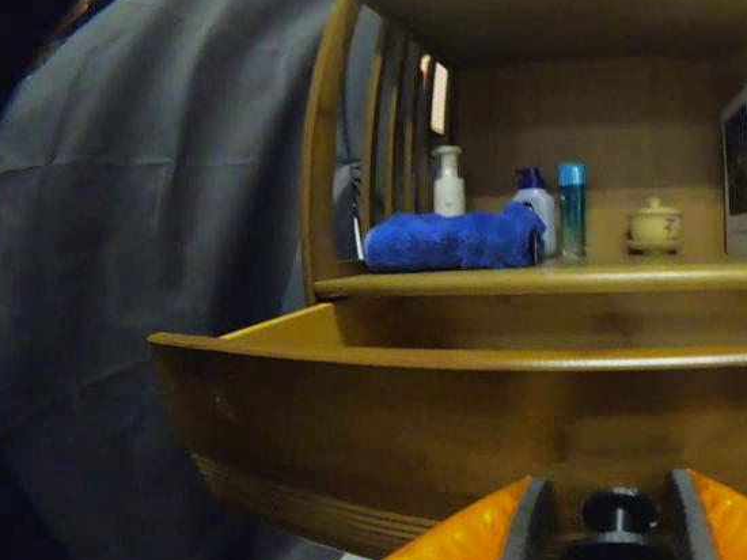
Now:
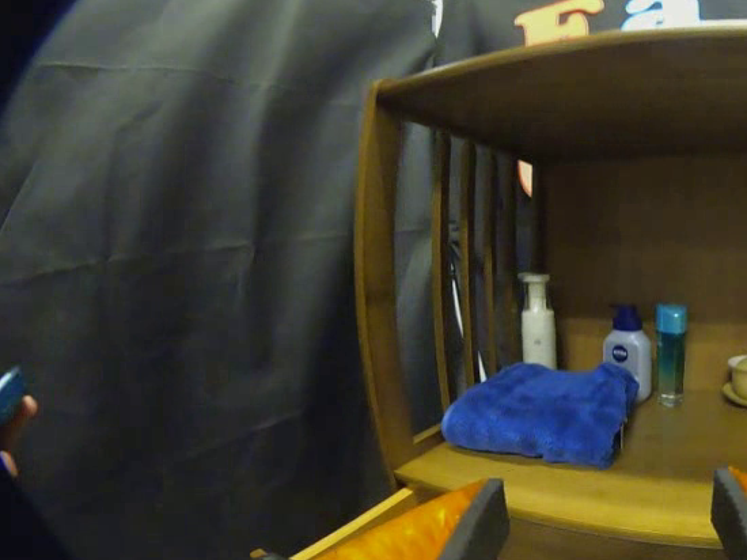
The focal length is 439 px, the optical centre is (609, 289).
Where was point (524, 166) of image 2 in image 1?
[442, 70]
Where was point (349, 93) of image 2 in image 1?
[272, 39]
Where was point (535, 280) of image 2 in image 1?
[448, 151]
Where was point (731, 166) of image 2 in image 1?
[617, 66]
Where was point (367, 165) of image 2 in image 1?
[338, 24]
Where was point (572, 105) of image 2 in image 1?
out of view
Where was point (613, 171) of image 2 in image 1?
[515, 74]
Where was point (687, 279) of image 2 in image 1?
[581, 156]
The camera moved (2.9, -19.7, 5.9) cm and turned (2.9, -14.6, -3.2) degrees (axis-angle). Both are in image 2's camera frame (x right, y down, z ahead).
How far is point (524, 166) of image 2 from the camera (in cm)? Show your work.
In image 1: (442, 70)
Lens distortion: too large to triangulate
Depth by eye ≈ 62.4 cm
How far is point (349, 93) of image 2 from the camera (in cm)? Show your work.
In image 1: (272, 39)
Lens distortion: too large to triangulate
Depth by eye ≈ 88.6 cm
